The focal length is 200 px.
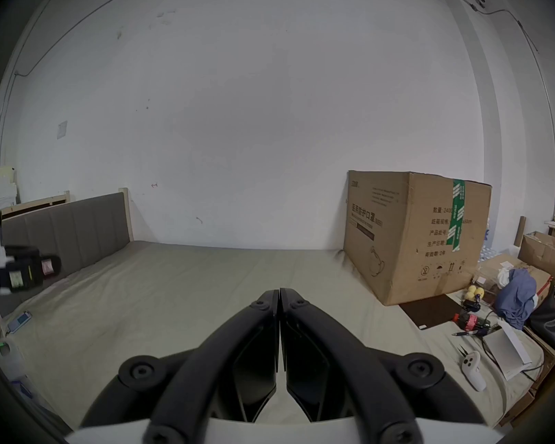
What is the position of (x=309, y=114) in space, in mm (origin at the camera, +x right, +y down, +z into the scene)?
(190, -628, 1021)

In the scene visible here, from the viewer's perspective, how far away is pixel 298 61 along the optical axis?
92.8 centimetres

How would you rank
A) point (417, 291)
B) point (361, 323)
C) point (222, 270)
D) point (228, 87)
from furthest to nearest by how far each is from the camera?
point (228, 87)
point (222, 270)
point (417, 291)
point (361, 323)

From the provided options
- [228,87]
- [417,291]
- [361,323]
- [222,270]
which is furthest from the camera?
[228,87]

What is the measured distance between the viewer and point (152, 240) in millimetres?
1223

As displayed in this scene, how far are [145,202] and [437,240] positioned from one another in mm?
1638

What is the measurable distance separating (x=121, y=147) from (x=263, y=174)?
1098mm

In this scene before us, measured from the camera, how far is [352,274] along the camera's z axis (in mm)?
892

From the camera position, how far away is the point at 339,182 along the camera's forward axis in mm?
1121

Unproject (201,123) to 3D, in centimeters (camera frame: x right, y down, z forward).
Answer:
(-47.4, -59.7, 103.9)

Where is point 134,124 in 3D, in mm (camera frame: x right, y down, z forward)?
(-1027, -665, 1021)

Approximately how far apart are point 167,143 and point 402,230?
1.349 meters

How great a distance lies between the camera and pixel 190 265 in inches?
36.95

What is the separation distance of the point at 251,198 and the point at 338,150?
59.5 centimetres

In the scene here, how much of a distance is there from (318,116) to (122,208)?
1443 mm

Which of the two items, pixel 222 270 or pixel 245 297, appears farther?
pixel 222 270

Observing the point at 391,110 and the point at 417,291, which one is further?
the point at 391,110

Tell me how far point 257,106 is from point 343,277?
1.049 meters

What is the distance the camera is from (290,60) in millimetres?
927

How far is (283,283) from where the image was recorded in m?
0.823

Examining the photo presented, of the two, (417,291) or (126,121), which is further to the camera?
(126,121)

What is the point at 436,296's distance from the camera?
620 mm

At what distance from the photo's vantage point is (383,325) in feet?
1.757
